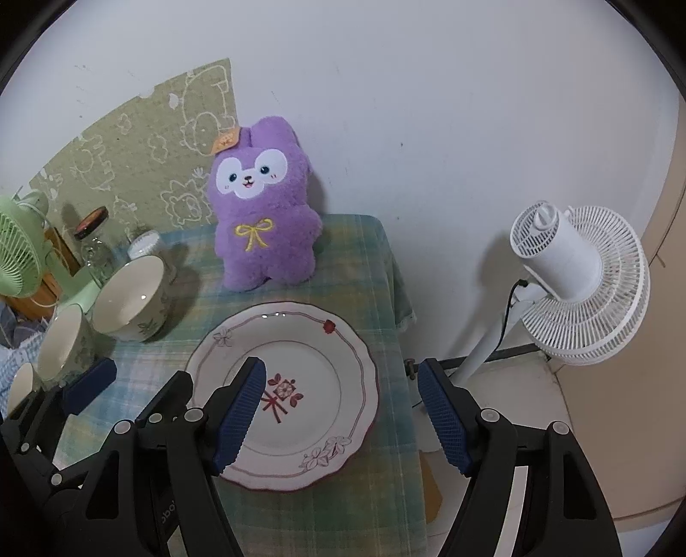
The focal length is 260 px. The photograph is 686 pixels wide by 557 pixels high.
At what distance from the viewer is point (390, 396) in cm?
22.2

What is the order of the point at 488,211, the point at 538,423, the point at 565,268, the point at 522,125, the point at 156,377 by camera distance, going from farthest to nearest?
the point at 538,423 > the point at 488,211 > the point at 522,125 > the point at 565,268 > the point at 156,377

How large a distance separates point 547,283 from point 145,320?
53.4cm

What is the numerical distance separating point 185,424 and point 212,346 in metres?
0.184

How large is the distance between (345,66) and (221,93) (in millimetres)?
169

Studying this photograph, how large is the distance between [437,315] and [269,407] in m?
0.541

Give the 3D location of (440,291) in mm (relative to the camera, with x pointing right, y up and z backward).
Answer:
(232, 6, -584)

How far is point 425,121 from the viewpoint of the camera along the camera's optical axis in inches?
11.95

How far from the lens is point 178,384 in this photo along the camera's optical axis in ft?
0.390

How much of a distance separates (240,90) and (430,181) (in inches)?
12.48

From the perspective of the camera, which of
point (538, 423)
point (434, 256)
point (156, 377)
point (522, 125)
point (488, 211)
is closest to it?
point (156, 377)

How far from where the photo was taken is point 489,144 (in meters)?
0.320

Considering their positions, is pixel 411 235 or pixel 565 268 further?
pixel 411 235

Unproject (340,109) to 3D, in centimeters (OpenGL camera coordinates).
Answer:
(-0.1, 24.8, -29.2)

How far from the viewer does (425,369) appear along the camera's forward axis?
4.19 inches

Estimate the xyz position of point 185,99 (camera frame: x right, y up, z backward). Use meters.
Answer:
(-0.219, 0.275, -0.246)

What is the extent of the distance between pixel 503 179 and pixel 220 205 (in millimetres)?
445

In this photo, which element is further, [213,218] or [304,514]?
[213,218]

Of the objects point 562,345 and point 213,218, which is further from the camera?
point 213,218

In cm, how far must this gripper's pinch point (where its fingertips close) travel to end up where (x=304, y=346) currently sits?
12.9

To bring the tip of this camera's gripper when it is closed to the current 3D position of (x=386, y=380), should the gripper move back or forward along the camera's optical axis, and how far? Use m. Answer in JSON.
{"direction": "forward", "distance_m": 0.103}

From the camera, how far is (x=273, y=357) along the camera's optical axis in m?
0.249

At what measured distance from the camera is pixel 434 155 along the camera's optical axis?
1.131 feet

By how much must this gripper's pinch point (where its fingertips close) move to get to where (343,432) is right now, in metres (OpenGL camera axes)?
(0.001, -0.070, -0.054)

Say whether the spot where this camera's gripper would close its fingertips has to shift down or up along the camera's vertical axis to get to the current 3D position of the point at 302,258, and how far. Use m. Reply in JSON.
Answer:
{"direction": "up", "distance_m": 0.078}

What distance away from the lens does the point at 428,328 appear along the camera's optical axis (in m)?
0.704

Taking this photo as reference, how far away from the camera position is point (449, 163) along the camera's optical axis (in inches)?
13.94
